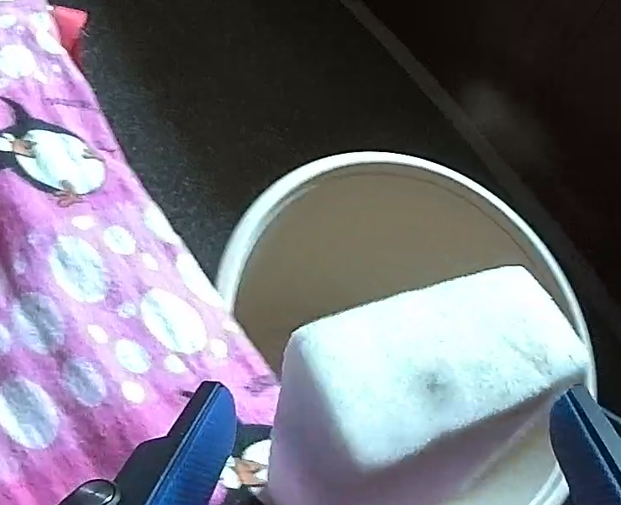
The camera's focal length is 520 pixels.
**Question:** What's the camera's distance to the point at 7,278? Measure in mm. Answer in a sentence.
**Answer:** Relative to the camera, the point at 7,278 sits at a depth of 153 mm.

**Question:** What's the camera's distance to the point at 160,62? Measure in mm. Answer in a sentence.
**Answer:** Relative to the camera, the point at 160,62 sits at a depth of 949 mm.

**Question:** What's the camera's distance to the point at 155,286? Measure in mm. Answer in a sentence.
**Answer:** Relative to the camera, the point at 155,286 sits at a depth of 172 mm.

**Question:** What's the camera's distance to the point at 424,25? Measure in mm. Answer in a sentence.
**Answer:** Relative to the camera, the point at 424,25 sits at a depth of 1047 mm.

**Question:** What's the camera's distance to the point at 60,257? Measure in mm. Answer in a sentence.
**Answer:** Relative to the camera, the point at 60,257 sits at a depth of 162 mm.

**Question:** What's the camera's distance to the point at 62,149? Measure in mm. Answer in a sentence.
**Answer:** Relative to the camera, the point at 62,149 sits at a depth of 182 mm.

